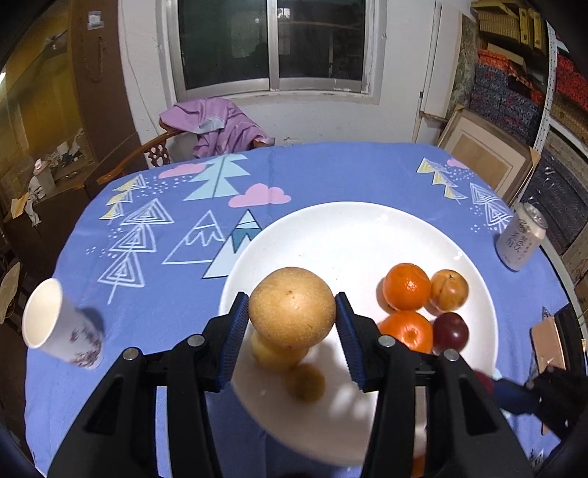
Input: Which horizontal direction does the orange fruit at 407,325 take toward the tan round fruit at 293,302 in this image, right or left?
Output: Left
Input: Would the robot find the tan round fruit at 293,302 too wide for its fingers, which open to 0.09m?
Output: No
